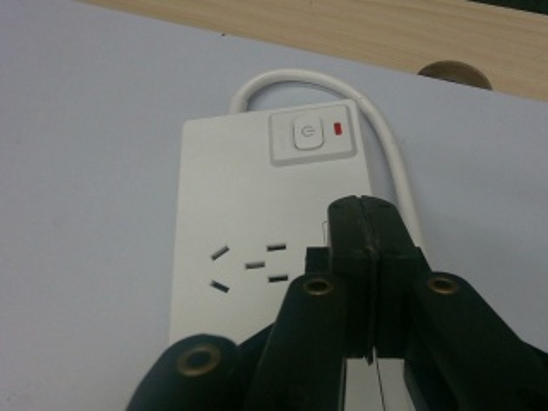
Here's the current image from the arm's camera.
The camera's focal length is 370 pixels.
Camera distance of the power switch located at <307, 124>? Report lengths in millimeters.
171 millimeters
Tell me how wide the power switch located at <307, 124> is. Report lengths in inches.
0.5 inches
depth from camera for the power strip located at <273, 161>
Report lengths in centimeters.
16.6 centimeters
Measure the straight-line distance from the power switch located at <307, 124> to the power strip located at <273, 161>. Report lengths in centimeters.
2.4 centimeters
